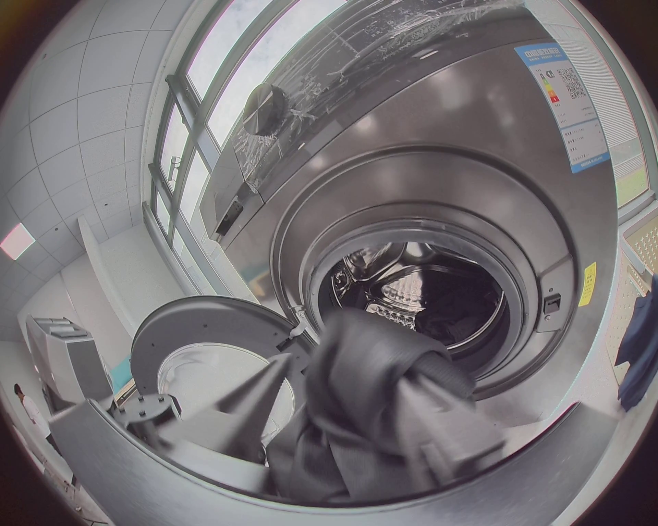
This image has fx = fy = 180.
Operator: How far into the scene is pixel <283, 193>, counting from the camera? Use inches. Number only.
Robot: 7.9
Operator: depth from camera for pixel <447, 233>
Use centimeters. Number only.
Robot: 14.3
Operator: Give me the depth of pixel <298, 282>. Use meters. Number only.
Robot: 0.291
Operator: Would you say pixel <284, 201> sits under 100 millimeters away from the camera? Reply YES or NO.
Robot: NO.
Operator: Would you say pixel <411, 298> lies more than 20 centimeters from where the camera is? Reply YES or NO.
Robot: YES.
